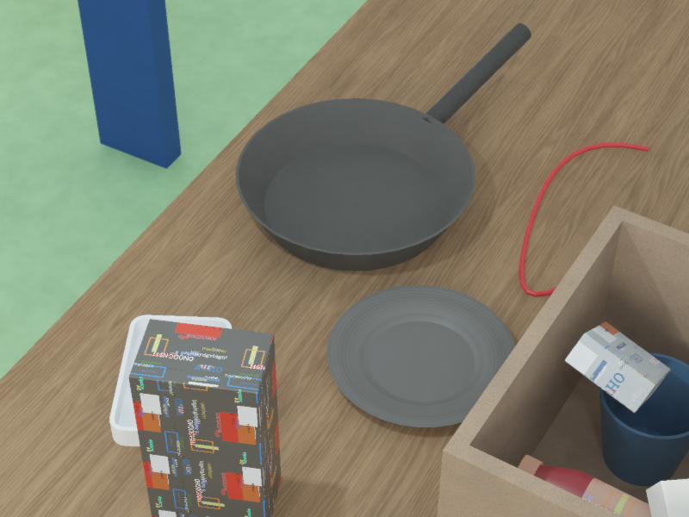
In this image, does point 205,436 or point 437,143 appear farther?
point 437,143

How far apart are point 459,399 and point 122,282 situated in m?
0.350

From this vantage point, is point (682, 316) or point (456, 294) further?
point (456, 294)

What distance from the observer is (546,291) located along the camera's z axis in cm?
127.9

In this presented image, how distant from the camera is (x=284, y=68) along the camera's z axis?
9.984 feet

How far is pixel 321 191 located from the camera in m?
1.383

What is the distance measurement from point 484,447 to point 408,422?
0.177 m

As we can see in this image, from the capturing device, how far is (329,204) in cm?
136.9

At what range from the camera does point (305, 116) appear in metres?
1.419

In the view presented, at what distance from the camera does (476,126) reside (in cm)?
146.7

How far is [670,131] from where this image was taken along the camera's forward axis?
1.462 meters

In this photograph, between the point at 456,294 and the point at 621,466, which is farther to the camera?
the point at 456,294

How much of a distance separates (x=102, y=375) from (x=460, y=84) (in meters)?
0.499

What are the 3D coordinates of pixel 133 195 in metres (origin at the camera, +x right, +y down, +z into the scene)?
(-0.429, -0.129, 2.732)

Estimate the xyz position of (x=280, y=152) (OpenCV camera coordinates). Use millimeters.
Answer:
(-67, -111, 1407)

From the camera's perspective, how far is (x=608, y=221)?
110.7 centimetres

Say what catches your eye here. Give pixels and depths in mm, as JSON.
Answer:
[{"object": "plate", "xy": [417, 354], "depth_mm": 1223}, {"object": "pan", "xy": [364, 174], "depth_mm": 1403}]

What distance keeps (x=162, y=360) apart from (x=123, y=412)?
0.693 feet
